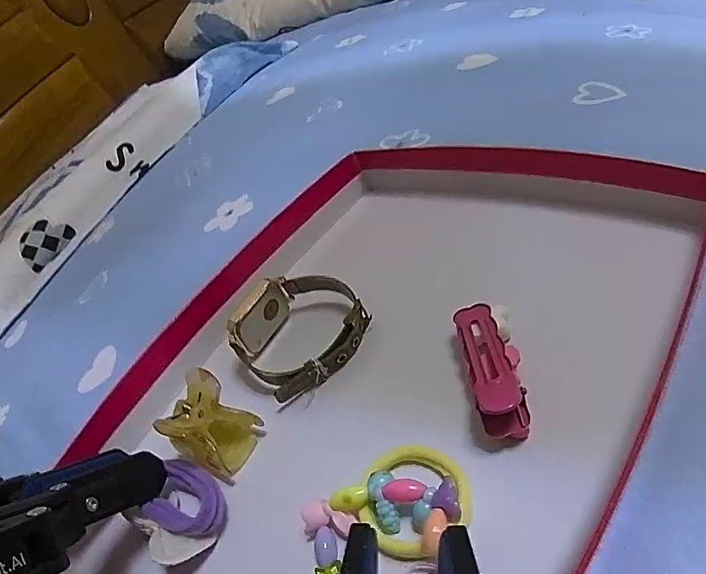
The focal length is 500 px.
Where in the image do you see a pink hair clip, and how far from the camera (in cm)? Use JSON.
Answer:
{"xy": [494, 372], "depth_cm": 15.8}

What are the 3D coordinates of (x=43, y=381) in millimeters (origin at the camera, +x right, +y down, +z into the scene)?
(-245, 58, 338)

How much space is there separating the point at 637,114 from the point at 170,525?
327 millimetres

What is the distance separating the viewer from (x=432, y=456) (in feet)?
0.49

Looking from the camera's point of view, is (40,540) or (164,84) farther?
(164,84)

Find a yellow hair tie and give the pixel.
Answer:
(427, 469)

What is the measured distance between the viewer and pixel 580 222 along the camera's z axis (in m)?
0.21

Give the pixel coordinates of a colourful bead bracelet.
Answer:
[386,509]

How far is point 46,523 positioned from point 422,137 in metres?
0.31

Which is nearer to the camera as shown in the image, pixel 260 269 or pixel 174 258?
pixel 260 269

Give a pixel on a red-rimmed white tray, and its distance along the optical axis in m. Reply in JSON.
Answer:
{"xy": [604, 394], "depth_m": 0.146}

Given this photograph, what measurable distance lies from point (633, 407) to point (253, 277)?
0.20 metres

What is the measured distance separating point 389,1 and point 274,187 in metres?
0.61

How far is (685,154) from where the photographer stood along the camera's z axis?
0.22 m

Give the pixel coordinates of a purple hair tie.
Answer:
(196, 502)

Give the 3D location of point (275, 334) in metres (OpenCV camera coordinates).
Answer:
(-0.037, 0.022, 0.242)

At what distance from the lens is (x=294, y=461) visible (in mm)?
179

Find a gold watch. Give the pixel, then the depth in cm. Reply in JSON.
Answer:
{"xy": [297, 331], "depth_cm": 23.8}

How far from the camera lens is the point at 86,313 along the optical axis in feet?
1.26

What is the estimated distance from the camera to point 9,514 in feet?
0.36

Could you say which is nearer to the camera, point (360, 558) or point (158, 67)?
point (360, 558)

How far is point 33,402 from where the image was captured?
0.32 metres

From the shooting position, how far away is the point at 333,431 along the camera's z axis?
0.599 ft
